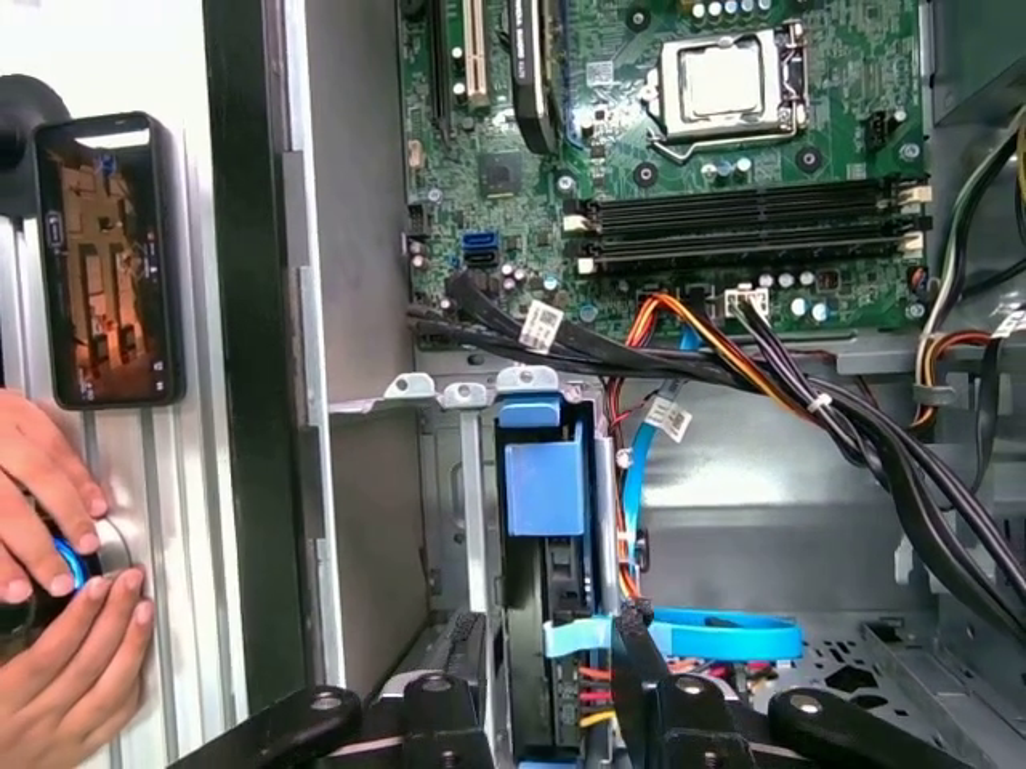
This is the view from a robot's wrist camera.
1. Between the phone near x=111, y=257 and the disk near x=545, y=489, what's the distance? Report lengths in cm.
31.8 centimetres
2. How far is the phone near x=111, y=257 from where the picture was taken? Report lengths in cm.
35.9 centimetres
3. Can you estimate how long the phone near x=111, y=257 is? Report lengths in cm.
16.6 centimetres
